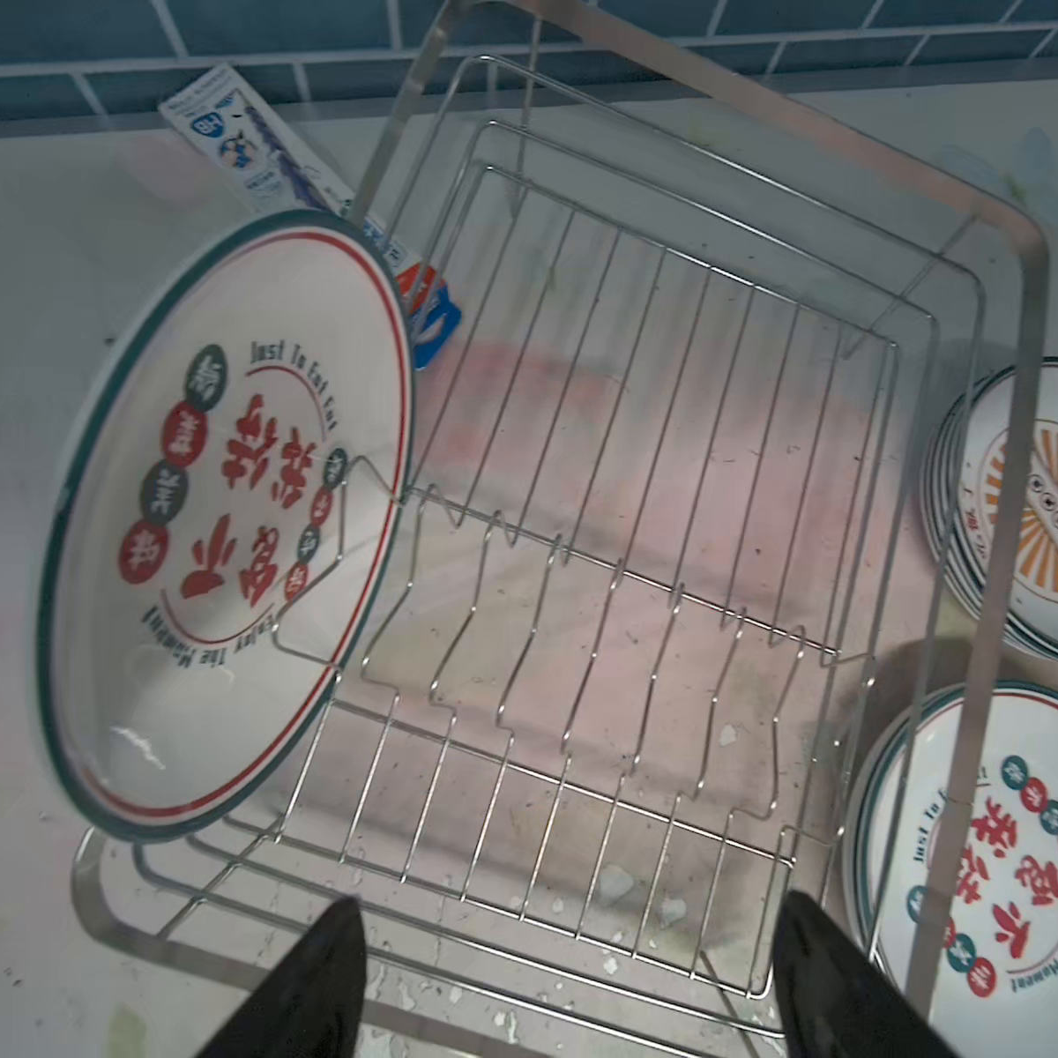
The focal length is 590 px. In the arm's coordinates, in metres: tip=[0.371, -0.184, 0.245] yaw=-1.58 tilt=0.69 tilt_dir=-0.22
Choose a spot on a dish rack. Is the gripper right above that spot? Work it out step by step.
Dish rack: at (644, 644)
Spot straight below the gripper: (486, 774)
Error right in the picture ~ 0.088 m
Error up in the picture ~ 0.065 m
Picture right, in the arm's axes = (cos(yaw), sin(yaw)) = (cos(-1.58), sin(-1.58)) = (-0.009, -1.000)
Picture up, in the arm's axes = (-sin(yaw), cos(yaw)) = (1.000, -0.009)
Move = error right * picture right + error up * picture up = 0.088 * (-0.009, -1.000) + 0.065 * (1.000, -0.009) = (0.064, -0.089) m
New position = tip + move = (0.371, -0.184) + (0.064, -0.089) = (0.435, -0.273) m
Length of the move = sqrt(0.064**2 + (-0.089)**2) = 0.110 m
Lined up (within 0.02 m)? 0.110 >= 0.02, so no
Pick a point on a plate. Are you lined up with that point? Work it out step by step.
Plate: at (257, 383)
Spot straight below the gripper: (486, 774)
Error right in the picture ~ -0.080 m
Error up in the picture ~ 0.121 m
Picture right, in the arm's axes = (cos(yaw), sin(yaw)) = (cos(-1.58), sin(-1.58)) = (-0.009, -1.000)
Picture up, in the arm's axes = (-sin(yaw), cos(yaw)) = (1.000, -0.009)
Move = error right * picture right + error up * picture up = -0.080 * (-0.009, -1.000) + 0.121 * (1.000, -0.009) = (0.122, 0.079) m
New position = tip + move = (0.371, -0.184) + (0.122, 0.079) = (0.493, -0.105) m
Length of the move = sqrt(0.122**2 + 0.079**2) = 0.145 m
Lined up (within 0.02 m)? 0.145 >= 0.02, so no
